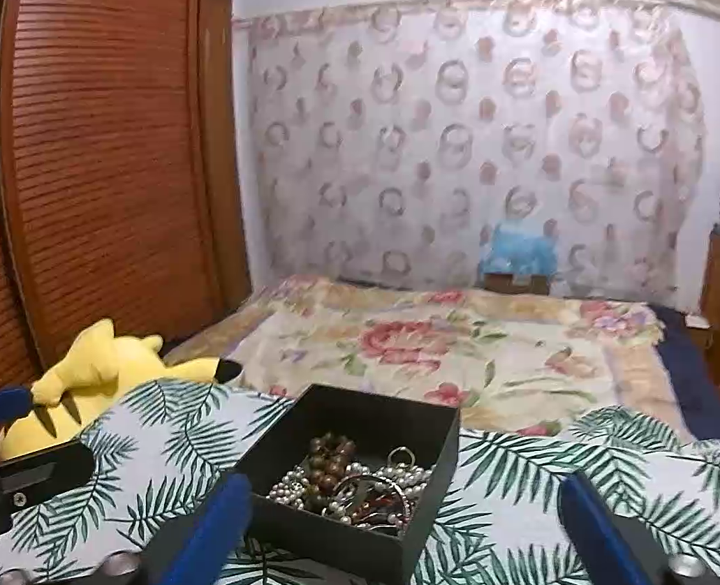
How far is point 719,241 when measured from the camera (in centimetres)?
151.1

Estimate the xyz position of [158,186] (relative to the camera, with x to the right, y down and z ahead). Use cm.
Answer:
(-61.4, -34.1, 118.6)

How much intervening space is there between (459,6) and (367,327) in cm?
165.5

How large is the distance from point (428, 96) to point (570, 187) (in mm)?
808

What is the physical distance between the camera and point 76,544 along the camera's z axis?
0.839 feet

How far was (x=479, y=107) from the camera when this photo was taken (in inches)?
74.24

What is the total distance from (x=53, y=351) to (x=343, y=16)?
2018mm

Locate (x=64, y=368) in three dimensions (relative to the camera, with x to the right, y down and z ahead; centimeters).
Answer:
(-54.2, 11.2, 64.1)

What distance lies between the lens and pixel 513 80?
1.79 meters

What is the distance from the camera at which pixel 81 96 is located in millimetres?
861

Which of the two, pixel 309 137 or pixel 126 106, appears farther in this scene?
pixel 309 137

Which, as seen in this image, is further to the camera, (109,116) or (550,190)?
(550,190)

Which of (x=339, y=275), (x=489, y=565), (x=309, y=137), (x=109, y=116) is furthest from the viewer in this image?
(x=339, y=275)

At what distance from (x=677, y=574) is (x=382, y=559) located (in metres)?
0.20

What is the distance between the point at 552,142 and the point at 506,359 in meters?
1.29

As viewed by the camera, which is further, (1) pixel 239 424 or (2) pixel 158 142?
(2) pixel 158 142

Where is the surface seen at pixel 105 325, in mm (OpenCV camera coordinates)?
(-505, 45, 746)

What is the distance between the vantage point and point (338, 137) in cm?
215.5

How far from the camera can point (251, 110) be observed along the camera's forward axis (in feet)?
7.44

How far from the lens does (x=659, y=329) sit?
110.4cm

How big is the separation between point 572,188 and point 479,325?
107.5 centimetres

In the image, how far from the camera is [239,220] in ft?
7.91

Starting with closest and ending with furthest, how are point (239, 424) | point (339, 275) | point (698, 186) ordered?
point (239, 424), point (698, 186), point (339, 275)
